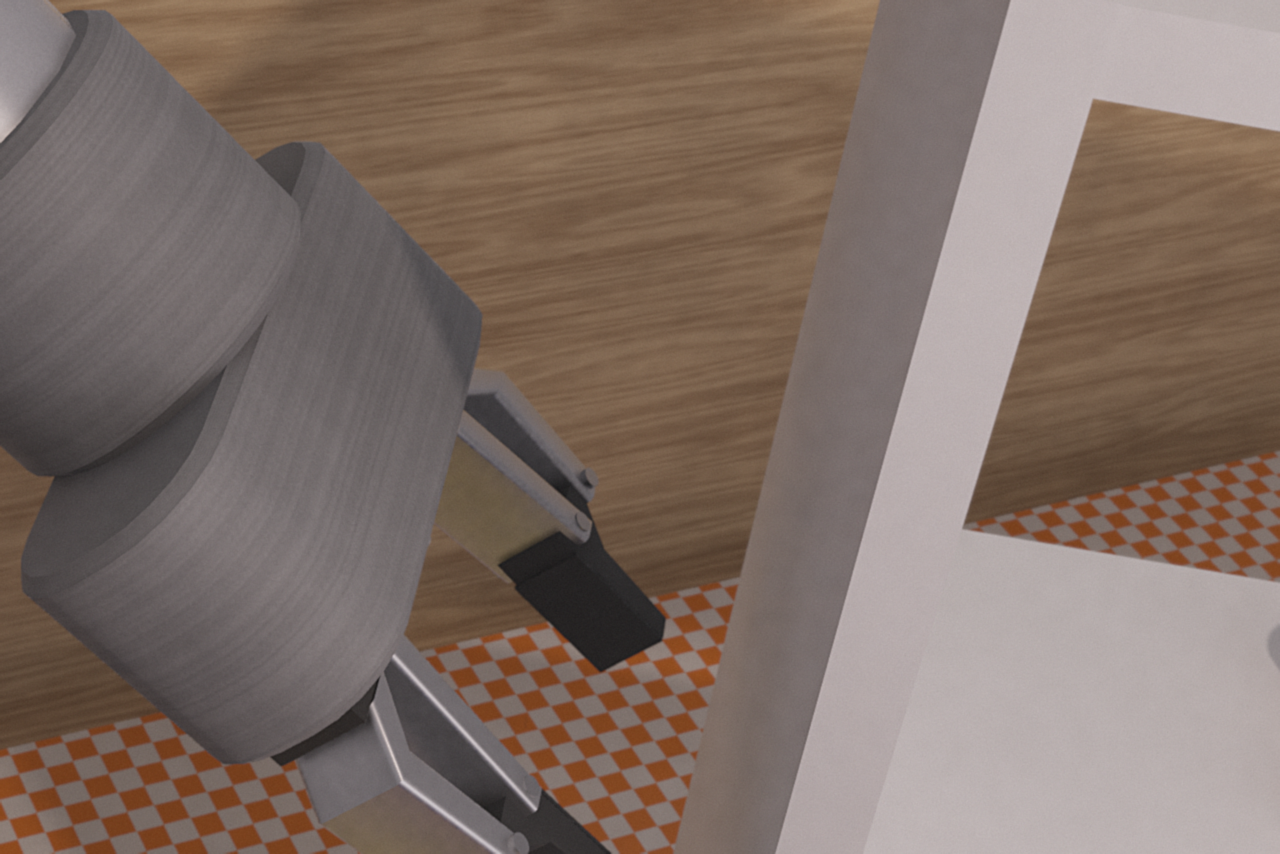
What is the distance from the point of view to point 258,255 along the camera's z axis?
1.576 feet

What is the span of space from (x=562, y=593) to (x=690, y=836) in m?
0.104

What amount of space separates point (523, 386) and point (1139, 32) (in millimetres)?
534

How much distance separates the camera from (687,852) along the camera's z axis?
65.9 cm

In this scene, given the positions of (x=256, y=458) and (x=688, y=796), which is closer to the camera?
(x=256, y=458)

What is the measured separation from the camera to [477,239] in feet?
2.780

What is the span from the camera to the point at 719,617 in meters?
0.944

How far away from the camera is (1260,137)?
1.003 metres

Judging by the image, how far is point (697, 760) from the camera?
675 millimetres

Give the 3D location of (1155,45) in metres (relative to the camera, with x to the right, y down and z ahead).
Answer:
(0.073, -0.054, 0.378)

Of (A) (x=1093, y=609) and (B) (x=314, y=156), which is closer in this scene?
(B) (x=314, y=156)

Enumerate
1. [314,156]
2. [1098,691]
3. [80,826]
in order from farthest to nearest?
[80,826], [1098,691], [314,156]

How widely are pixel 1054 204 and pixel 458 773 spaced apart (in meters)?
0.181

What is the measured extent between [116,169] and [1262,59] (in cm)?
19.8

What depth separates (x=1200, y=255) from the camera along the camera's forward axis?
1.030m

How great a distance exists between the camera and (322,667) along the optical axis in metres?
0.472

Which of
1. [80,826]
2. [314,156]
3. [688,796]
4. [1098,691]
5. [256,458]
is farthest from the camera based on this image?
[80,826]

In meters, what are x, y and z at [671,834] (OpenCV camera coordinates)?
(0.010, 0.130, 0.857)

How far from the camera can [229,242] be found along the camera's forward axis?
18.75 inches

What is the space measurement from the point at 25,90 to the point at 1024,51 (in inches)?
7.07

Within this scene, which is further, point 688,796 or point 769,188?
point 769,188

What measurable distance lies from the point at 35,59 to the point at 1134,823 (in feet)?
0.892

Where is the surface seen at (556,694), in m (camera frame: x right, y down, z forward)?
(-0.028, 0.090, 0.900)
